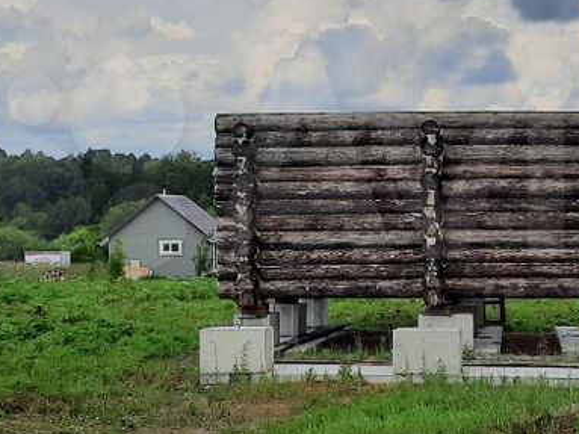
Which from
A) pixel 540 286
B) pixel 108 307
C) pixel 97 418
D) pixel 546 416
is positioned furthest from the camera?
pixel 108 307

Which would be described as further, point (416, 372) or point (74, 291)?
point (74, 291)

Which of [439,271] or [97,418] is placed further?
[439,271]

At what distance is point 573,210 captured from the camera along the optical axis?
1764cm

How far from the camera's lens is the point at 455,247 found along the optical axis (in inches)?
707

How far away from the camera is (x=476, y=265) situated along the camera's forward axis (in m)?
17.9

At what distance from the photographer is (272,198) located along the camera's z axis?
1855 cm

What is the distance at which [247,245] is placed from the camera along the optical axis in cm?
1834

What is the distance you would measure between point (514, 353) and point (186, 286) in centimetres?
1638

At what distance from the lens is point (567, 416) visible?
1206cm

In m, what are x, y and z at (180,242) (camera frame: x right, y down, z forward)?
(-5.96, 1.41, 62.83)

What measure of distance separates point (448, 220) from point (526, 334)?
18.1 feet

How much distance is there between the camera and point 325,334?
2171 centimetres

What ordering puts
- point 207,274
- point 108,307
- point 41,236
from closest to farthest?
point 108,307
point 207,274
point 41,236

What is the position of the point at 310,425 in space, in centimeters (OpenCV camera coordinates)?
(25, 239, 1299)

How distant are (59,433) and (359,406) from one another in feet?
12.0

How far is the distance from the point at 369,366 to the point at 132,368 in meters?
4.28

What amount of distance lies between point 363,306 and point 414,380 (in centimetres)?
1375

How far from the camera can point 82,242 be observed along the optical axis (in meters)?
60.0

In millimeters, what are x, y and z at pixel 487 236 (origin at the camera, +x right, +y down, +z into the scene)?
(3164, 319, 17820)

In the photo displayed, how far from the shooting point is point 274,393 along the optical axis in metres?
16.0

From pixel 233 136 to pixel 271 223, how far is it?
1542 mm
